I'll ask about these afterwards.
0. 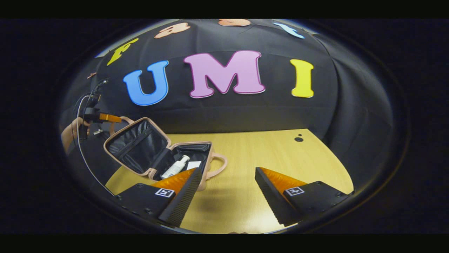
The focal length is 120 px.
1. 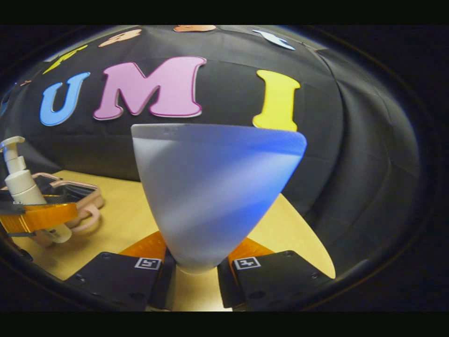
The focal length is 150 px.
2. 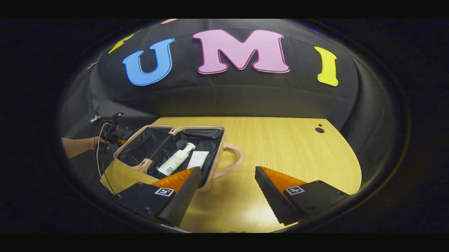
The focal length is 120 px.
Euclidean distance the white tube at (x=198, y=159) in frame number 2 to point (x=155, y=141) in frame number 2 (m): 0.220
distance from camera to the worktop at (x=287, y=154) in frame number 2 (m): 0.348
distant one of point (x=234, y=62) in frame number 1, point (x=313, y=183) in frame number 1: point (x=313, y=183) in frame number 1
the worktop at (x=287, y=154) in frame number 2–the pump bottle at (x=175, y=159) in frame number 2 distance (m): 0.389
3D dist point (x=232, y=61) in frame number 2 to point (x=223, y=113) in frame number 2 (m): 0.303
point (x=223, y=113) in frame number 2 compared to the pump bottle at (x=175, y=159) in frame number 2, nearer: pump bottle at (x=175, y=159) in frame number 2
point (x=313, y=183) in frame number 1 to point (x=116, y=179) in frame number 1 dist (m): 0.859
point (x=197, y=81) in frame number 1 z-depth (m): 0.373
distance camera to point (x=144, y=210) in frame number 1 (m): 0.348
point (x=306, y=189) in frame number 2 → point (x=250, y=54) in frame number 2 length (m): 0.466
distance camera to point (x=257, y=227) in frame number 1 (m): 0.365
